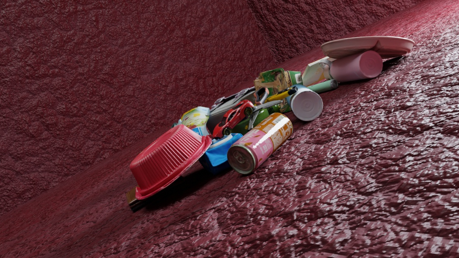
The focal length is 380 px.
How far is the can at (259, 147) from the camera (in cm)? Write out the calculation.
Edges: (232, 168), (286, 116)
Real span across the line of sight ≈ 13.4 cm
Apparent span = √((286 - 232)² + (168 - 116)²) = 75 px
Distance = focal length × real span / apparent span = 380 × 13.4 / 75 = 67.9 cm
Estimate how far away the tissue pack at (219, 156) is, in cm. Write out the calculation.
Edges: (239, 133), (211, 173)
Real span across the line of sight ≈ 10.1 cm
Apparent span = √((239 - 211)² + (173 - 133)²) = 49 px
Distance = focal length × real span / apparent span = 380 × 10.1 / 49 = 78.3 cm
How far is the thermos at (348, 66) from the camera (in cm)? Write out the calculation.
Edges: (323, 75), (382, 61)
Real span across the line of sight ≈ 15.5 cm
Apparent span = √((382 - 323)² + (75 - 61)²) = 61 px
Distance = focal length × real span / apparent span = 380 × 15.5 / 61 = 96.6 cm
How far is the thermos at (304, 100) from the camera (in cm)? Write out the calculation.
Edges: (303, 85), (303, 121)
Real span across the line of sight ≈ 8.2 cm
Apparent span = 121 - 85 = 36 px
Distance = focal length × real span / apparent span = 380 × 8.2 / 36 = 86.6 cm
